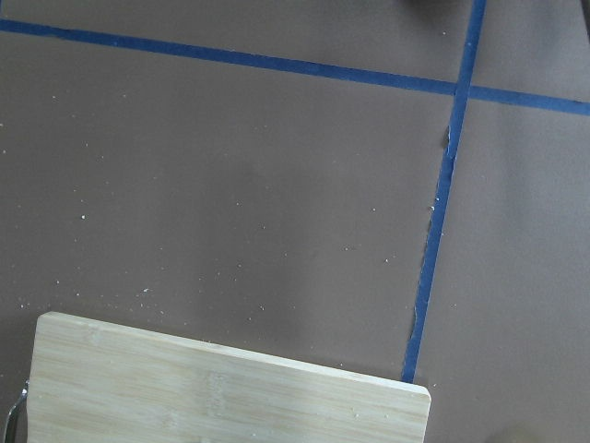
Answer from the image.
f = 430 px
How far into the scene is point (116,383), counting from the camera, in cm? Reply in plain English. The distance between the lens and point (116,383) is 35.7 centimetres.
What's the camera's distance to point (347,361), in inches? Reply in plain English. Point (347,361) has a depth from the camera of 14.0 inches.
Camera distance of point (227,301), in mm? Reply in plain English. Along the camera's viewing axis, point (227,301) is 363 millimetres out.
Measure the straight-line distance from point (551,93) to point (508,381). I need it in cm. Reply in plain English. Taking depth into account, point (551,93) and point (508,381) are 23.2 centimetres apart.
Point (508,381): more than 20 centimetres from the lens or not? yes
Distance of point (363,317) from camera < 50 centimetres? yes
